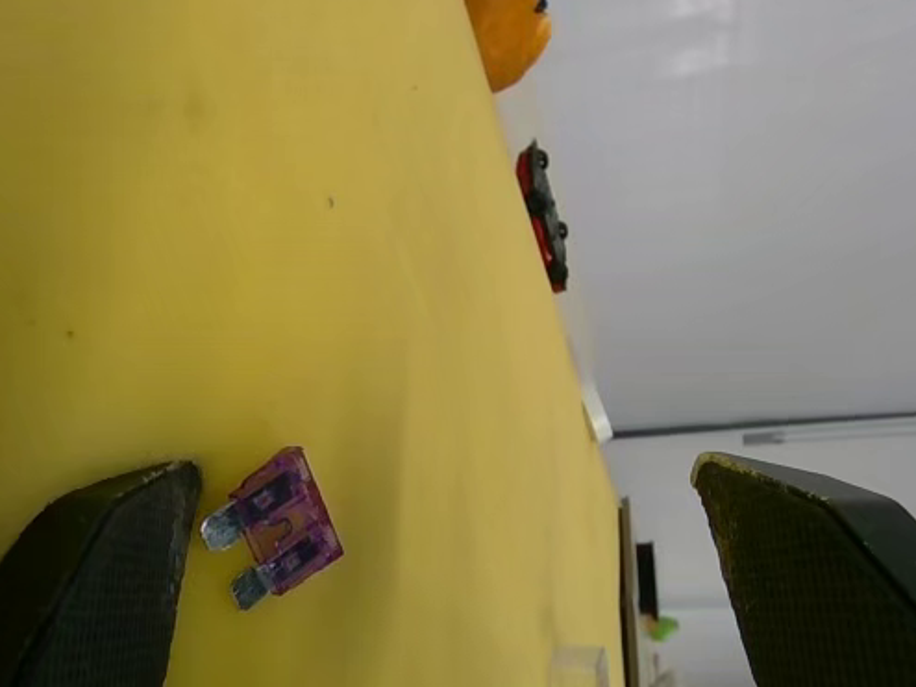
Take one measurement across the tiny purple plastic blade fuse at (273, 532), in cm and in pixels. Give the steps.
True size ~ 1.7 cm
Edge pixels: (244, 479), (301, 582)
Size in the image = sqrt((301 - 244)**2 + (582 - 479)**2) = 118 px
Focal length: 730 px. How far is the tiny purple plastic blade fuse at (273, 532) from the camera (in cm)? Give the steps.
Distance = focal length * true size / size in the image = 730 * 1.7 / 118 = 10.5 cm
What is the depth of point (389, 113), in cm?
21.2
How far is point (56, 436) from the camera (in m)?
0.083
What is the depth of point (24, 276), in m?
0.082
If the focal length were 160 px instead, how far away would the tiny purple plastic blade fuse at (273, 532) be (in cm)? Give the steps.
Distance = focal length * true size / size in the image = 160 * 1.7 / 118 = 2.3 cm
